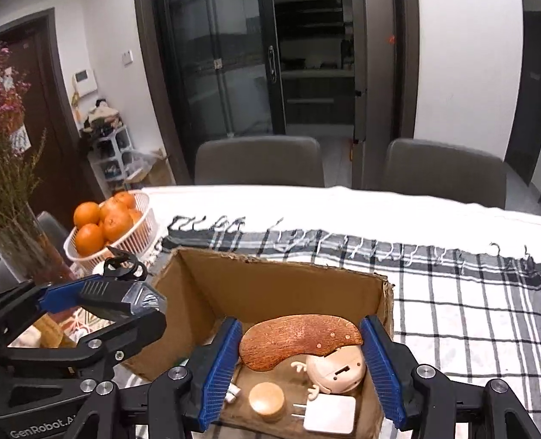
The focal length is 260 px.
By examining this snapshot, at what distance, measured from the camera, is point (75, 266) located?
55.7 cm

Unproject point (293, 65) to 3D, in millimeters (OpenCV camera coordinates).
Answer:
(245, -2062, 3071)

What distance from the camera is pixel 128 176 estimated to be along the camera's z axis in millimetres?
1683

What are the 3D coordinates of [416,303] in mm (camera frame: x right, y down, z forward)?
(222, 124, 342)

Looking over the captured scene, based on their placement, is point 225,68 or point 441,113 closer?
point 441,113

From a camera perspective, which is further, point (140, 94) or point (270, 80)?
point (140, 94)

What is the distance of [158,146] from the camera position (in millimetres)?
1726

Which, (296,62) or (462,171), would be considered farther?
(296,62)

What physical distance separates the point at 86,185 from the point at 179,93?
3.122 feet

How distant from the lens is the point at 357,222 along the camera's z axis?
518mm

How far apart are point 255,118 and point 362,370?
154.3 cm

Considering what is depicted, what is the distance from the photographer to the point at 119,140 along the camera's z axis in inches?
64.05

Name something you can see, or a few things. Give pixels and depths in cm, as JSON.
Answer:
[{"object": "white charger", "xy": [330, 414], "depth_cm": 21.6}, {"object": "wooden-lidded jar", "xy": [267, 401], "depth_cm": 23.0}, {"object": "brown wooden comb", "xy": [296, 341], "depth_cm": 10.1}, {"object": "box", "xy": [279, 288], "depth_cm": 27.3}, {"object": "beige toy", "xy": [338, 367], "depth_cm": 24.7}, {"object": "checked cloth", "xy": [467, 322], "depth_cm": 29.2}]

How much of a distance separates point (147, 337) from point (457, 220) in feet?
1.97

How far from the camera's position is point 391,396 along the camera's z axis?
5.9cm

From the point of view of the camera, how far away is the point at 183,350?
0.29 metres

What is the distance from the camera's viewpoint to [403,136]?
4.021 ft

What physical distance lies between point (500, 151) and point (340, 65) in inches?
97.96
